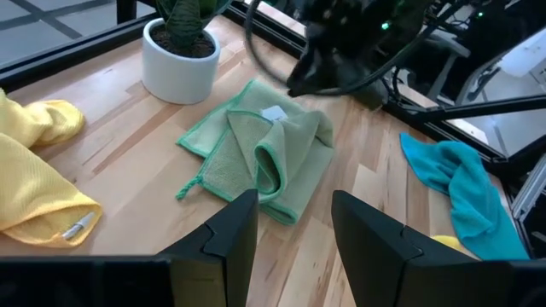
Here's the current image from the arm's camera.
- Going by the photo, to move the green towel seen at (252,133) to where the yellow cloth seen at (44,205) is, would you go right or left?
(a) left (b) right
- a
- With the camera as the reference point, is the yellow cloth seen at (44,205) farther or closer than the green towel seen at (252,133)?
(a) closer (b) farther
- a
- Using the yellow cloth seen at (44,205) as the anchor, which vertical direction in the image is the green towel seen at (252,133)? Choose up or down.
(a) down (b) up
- b
